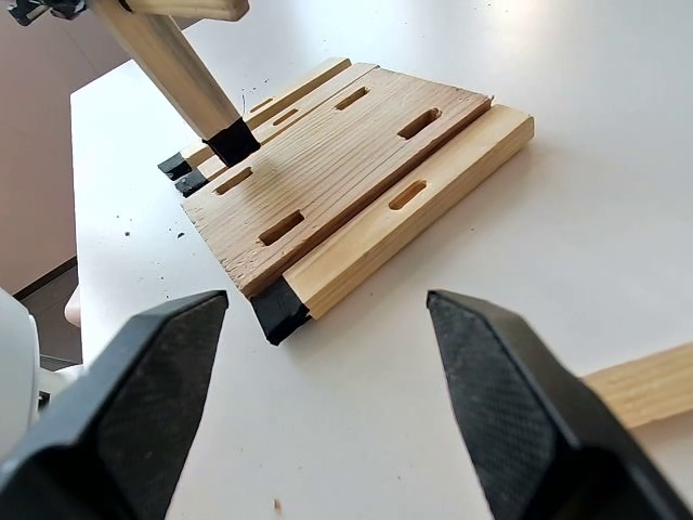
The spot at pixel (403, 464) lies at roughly 5.6 in from the camera.
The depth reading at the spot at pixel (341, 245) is 7.8 in.
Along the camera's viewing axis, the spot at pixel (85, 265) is 12.1 in out.
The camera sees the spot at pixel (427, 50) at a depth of 14.1 in.
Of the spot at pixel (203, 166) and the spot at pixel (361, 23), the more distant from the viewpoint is the spot at pixel (361, 23).
